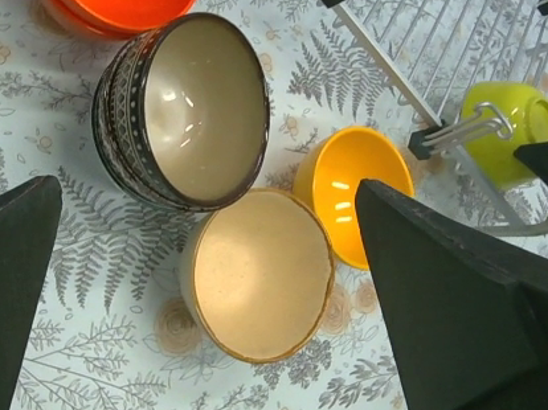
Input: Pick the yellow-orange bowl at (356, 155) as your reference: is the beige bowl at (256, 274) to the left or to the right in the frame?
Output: Left
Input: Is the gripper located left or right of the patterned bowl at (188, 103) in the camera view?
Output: Right
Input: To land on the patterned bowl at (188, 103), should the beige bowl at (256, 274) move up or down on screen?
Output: Up
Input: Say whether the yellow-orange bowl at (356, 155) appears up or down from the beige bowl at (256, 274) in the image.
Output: Up
